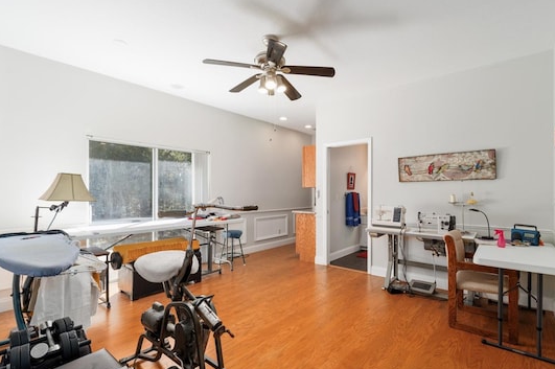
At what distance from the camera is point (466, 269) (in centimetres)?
243

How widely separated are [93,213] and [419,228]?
13.8ft

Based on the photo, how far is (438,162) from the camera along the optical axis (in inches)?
139

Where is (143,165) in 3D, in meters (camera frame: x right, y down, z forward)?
(-2.01, -0.28, 4.54)

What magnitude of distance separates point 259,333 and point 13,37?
3.76 meters

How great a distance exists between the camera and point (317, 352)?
216cm

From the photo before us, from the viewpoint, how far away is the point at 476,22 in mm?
2490

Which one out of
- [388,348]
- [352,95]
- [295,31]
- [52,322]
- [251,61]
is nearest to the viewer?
[52,322]

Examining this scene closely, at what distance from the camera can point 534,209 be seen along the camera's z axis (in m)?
2.90

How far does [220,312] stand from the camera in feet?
9.81

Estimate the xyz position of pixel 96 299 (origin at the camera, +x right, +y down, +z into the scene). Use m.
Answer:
(-1.21, 0.78, 2.01)

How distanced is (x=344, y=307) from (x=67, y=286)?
2410 millimetres

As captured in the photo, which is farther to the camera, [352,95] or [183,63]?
[352,95]

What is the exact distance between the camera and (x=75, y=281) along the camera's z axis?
6.01 feet

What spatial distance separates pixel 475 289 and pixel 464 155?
5.62 ft

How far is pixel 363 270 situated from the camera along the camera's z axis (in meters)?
4.37

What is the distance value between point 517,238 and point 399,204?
1.43 metres

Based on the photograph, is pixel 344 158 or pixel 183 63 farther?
pixel 344 158

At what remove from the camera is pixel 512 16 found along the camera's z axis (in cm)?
237

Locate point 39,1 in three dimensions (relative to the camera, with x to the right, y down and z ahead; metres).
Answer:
(-1.91, -1.47, 2.52)

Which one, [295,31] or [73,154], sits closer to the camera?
[295,31]

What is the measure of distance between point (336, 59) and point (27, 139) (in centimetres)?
359

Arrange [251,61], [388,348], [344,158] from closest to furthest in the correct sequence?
[388,348], [251,61], [344,158]
